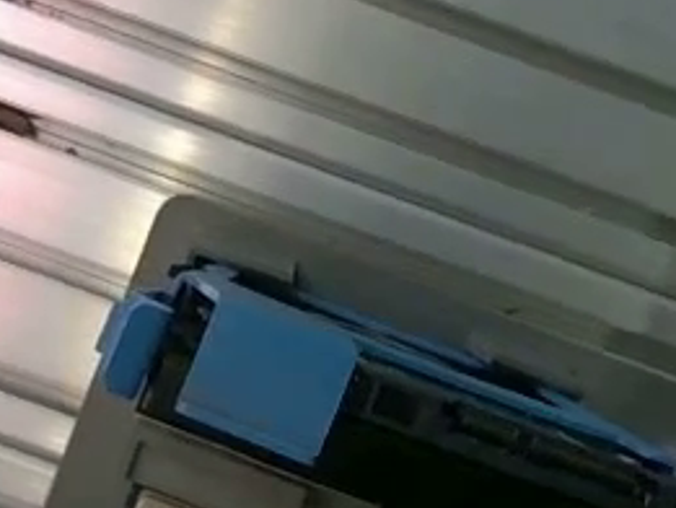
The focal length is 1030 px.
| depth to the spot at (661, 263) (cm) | 34.1 |
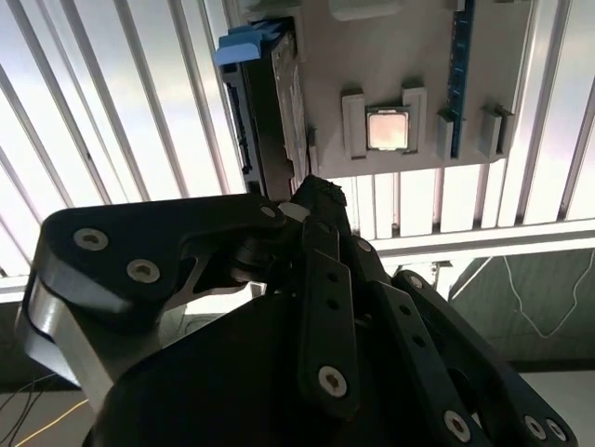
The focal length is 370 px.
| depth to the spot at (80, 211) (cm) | 7.8 |
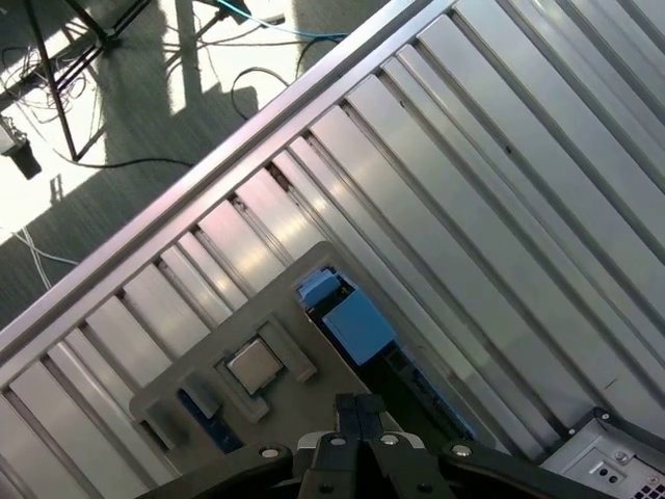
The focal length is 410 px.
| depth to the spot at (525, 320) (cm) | 33.6 |
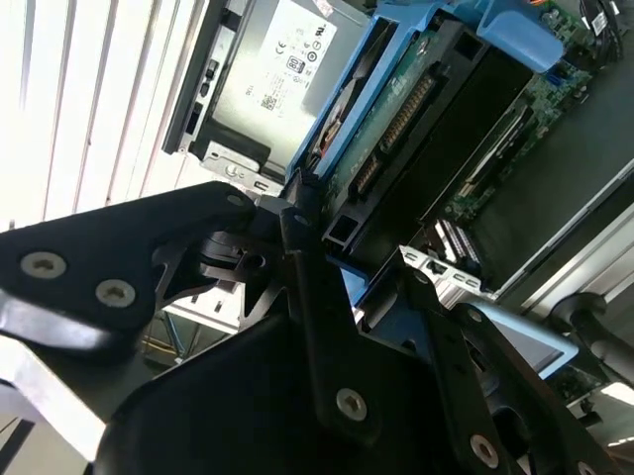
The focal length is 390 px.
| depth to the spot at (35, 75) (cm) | 44.7 |
